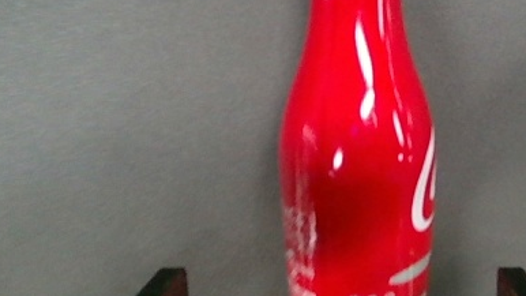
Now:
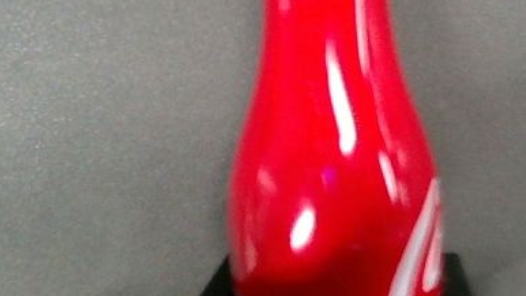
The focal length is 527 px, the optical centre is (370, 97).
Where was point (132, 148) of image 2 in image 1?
[183, 103]
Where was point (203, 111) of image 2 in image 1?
[239, 76]
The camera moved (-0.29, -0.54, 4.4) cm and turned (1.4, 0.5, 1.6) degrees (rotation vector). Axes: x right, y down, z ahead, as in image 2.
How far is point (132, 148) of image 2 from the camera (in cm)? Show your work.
Match in image 1: (183, 103)
Lens distortion: small
Without the rotation = (183, 103) rotated by (-1.4, -0.5, -1.6) degrees = (178, 121)
Disparity in x = 178 - 132 = 46 px
Pixels from centre = 178 - 370 = -192 px
Depth = (focal length * move right - pixels from centre * move ahead) / disparity = (527 * (-0.29) - (-192) * 4.4) / 46 = (-152.83 - (-844.8)) / 46 = 691.97 / 46 = 15.0 cm
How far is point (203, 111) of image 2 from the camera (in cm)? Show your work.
Match in image 1: (239, 76)
Lens distortion: small
Without the rotation = (239, 76) rotated by (-1.4, -0.5, -1.6) degrees = (234, 93)
Disparity in x = 234 - 203 = 31 px
Pixels from centre = 234 - 370 = -136 px
Depth = (focal length * move right - pixels from centre * move ahead) / disparity = (527 * (-0.29) - (-136) * 4.4) / 31 = (-152.83 - (-598.4)) / 31 = 445.57 / 31 = 14.4 cm
